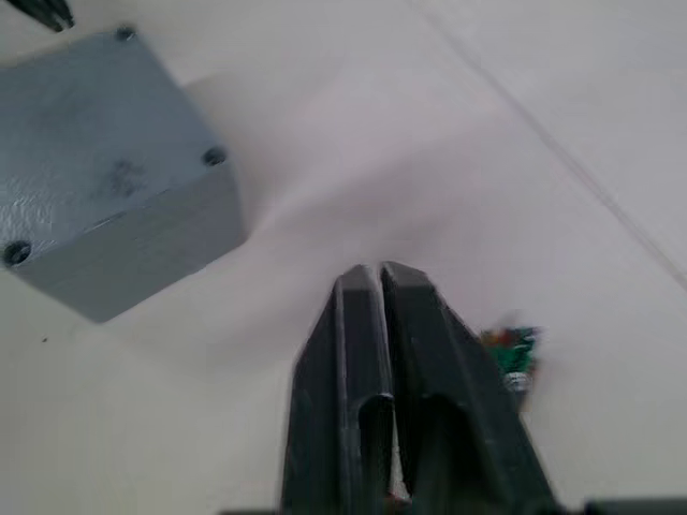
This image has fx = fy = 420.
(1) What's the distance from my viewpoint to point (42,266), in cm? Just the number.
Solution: 12.3
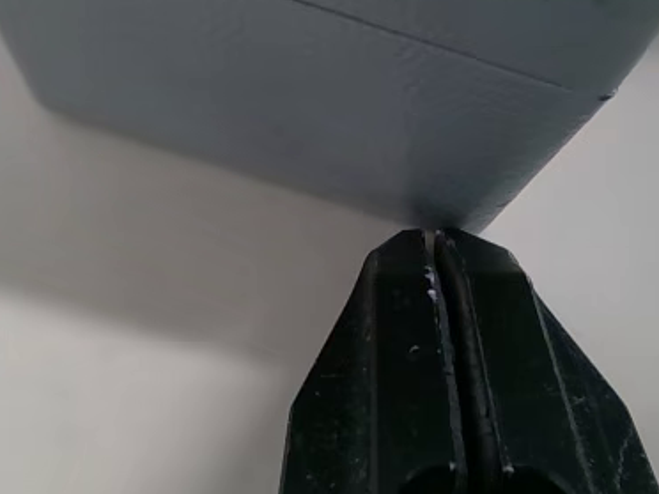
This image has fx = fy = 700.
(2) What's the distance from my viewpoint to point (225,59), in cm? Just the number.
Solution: 7.3
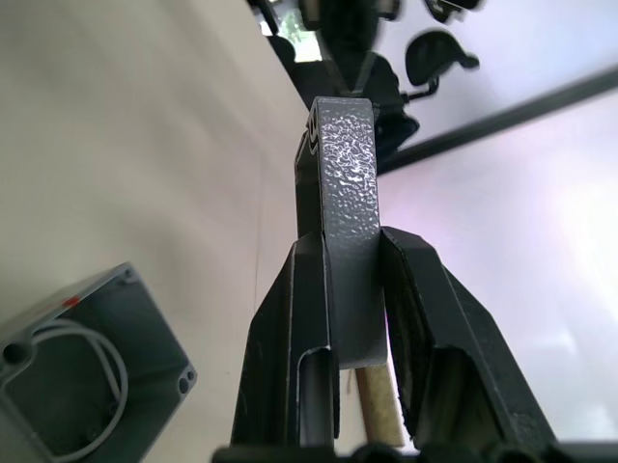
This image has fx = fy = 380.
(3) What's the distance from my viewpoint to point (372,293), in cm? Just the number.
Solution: 9.5
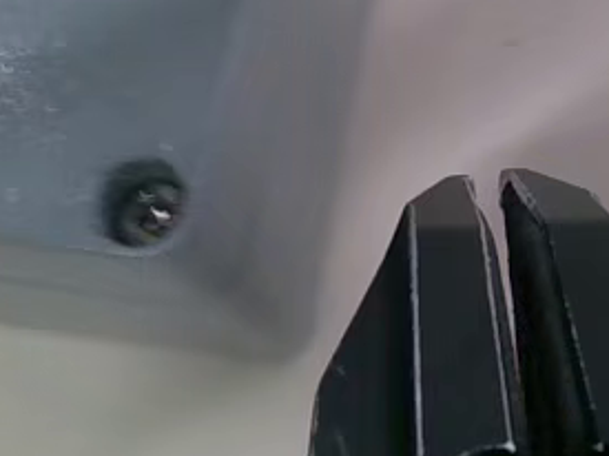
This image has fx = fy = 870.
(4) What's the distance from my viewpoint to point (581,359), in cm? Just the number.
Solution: 6.4
